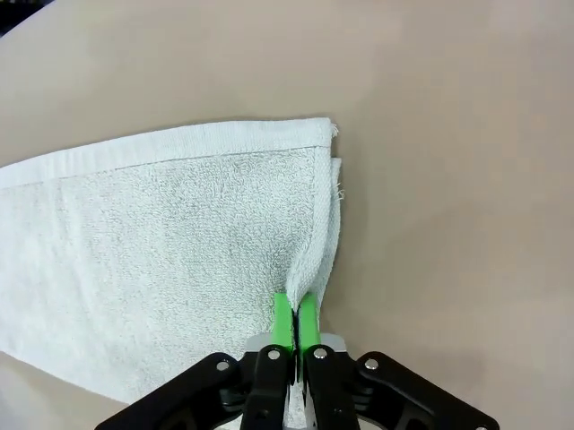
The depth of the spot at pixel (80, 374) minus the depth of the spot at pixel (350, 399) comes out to 5.4 inches.
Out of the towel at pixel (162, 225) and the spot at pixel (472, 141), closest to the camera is the spot at pixel (472, 141).
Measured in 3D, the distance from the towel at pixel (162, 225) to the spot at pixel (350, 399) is 5.1 inches.
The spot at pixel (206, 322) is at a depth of 6.7 inches.
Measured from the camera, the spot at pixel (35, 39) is 6.5 inches away.
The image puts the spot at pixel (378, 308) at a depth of 6.1 inches.
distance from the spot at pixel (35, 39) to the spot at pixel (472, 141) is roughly 11.9 inches
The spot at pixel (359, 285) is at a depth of 6.1 inches.
